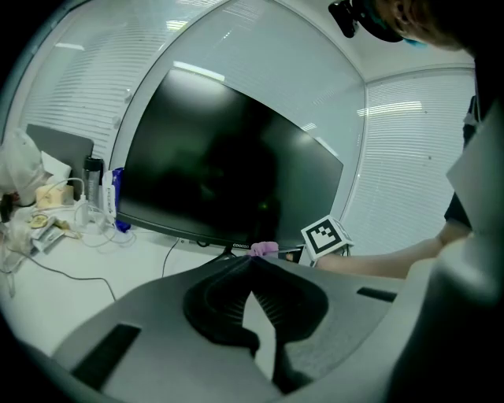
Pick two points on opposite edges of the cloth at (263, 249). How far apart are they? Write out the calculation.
Actual size: about 7.1 cm
Edges: (250, 249), (278, 249)
Apparent size = 278 - 250 = 28 px
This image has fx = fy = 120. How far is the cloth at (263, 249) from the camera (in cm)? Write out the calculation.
Depth = focal length * actual size / apparent size = 120 * 7.1 / 28 = 30.4 cm
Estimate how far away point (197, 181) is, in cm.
23.5
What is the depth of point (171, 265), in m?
0.259
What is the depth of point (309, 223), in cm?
37.7
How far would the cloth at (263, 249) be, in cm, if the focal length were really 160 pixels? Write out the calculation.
Depth = focal length * actual size / apparent size = 160 * 7.1 / 28 = 40.6 cm
